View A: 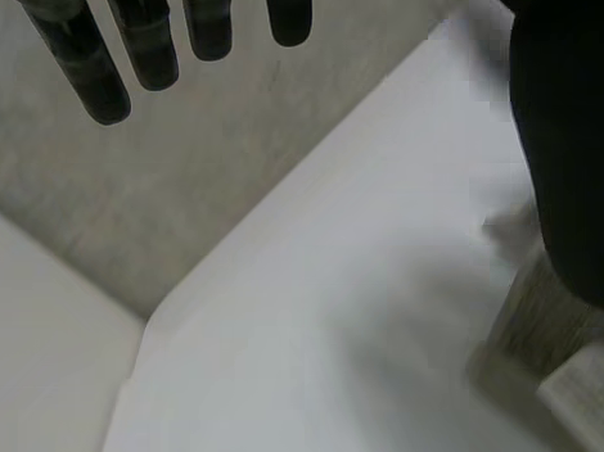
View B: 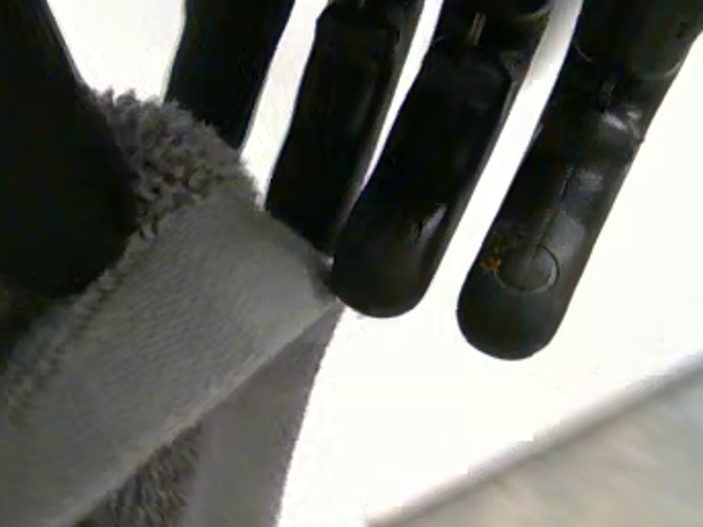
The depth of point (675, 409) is 76.9 cm.
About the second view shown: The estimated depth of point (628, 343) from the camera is 77.7 cm.
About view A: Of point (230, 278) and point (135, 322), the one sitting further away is point (135, 322).
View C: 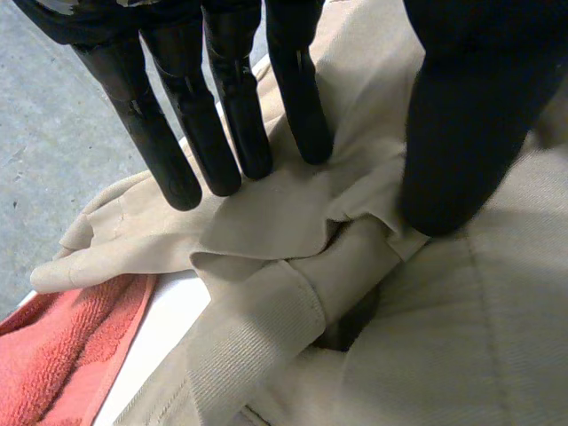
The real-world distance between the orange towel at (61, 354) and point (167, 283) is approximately 7.1 cm.
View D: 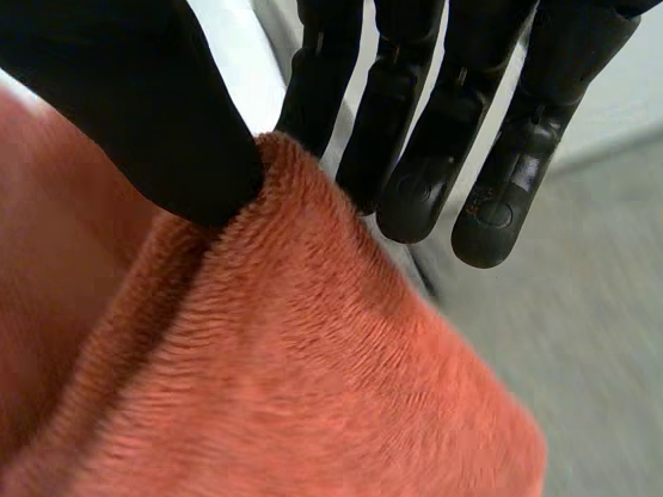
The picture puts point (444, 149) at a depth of 12.5 cm.
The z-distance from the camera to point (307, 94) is 13.8 cm.
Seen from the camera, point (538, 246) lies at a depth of 76.7 cm.
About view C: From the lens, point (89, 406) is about 17.0 cm away.
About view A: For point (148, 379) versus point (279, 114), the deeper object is point (279, 114).
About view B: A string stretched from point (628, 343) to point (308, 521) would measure 34.7 cm.
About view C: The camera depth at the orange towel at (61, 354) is 20.3 cm.
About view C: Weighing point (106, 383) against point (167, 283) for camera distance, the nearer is point (106, 383).
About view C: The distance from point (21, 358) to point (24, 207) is 38.2 cm.
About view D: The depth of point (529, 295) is 72.8 cm.
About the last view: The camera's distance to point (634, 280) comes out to 66.3 cm.
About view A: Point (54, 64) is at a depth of 58.5 cm.
